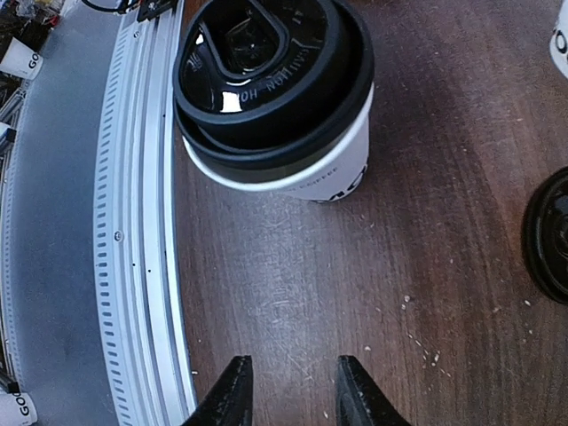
depth offset the spot at x=256, y=379 relative to the spot at x=344, y=175 = 6cm
sensor-to-spot at x=458, y=19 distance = 20cm
which nearer the spot at x=255, y=363 vs the spot at x=92, y=90 = The spot at x=255, y=363
the spot at x=229, y=295 camera distance = 23cm
the spot at x=218, y=323 distance from lens = 23cm
estimated 3D distance, the spot at x=344, y=175 to the spot at x=255, y=363 = 16cm
Euclidean the spot at x=218, y=323–the spot at x=256, y=379 = 6cm
